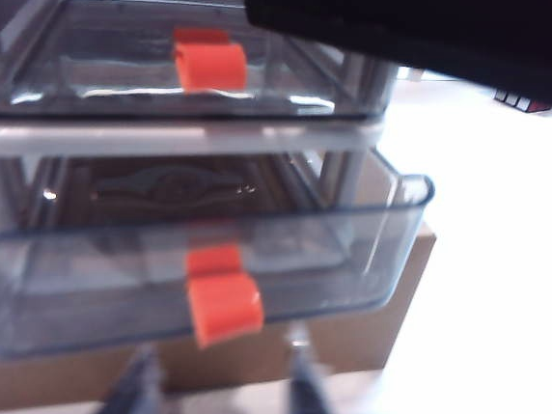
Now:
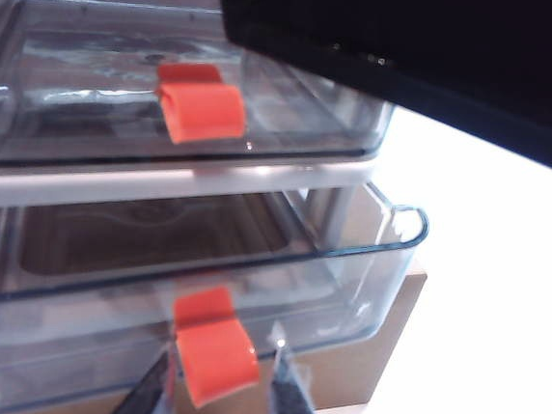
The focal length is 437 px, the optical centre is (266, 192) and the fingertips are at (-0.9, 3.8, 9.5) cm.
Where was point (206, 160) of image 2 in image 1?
[217, 120]
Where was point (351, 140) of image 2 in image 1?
[356, 106]
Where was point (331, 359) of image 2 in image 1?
[346, 326]
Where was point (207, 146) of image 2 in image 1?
[219, 107]
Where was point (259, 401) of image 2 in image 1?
[277, 366]
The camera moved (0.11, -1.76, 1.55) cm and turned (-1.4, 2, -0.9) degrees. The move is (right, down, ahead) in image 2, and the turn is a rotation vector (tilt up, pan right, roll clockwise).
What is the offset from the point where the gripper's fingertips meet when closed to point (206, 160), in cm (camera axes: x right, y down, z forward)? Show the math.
In image 1: (217, 120)
Lens distortion: small
Corrected for the turn = (217, 120) rotated by (1.4, -2, 0.9) degrees = (202, 108)
Disparity in y = 108 - 160 = -52 px
Pixels from centre = 108 - 192 = -84 px
Depth = (focal length × move down - pixels from centre × move ahead) / disparity = (437 × (-1.76) - (-84) × 1.55) / (-52) = (-769.12 - (-130.2)) / (-52) = -638.92 / (-52) = 12.3 cm
Right of the camera = (x - centre x) × depth / focal length = (206 - 266) × 12.3 / 437 = -1.7 cm
Down from the camera = (y - centre y) × depth / focal length = (160 - 192) × 12.3 / 437 = -0.9 cm
Offset = (right, down, depth) - fingertips = (-1.7, -0.9, 12.3) - (-0.9, 3.8, 9.5) = (-0.8, -4.7, 2.8) cm
If I closed now, would that point be between the fingertips? no
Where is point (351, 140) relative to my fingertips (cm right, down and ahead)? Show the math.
In image 1: (356, 106)
Lens distortion: small
Corrected for the turn = (356, 106) rotated by (1.4, -2, 0.9) degrees = (342, 97)
Disparity in y = 97 - 140 = -43 px
Pixels from centre = 97 - 192 = -95 px
Depth = (focal length × move down - pixels from centre × move ahead) / disparity = (437 × (-1.76) - (-95) × 1.55) / (-43) = (-769.12 - (-147.25)) / (-43) = -621.87 / (-43) = 14.5 cm
Right of the camera = (x - centre x) × depth / focal length = (351 - 266) × 14.5 / 437 = 2.8 cm
Down from the camera = (y - centre y) × depth / focal length = (140 - 192) × 14.5 / 437 = -1.7 cm
Offset = (right, down, depth) - fingertips = (2.8, -1.7, 14.5) - (-0.9, 3.8, 9.5) = (3.7, -5.5, 5.0) cm
If I closed now, would that point be between the fingertips? no
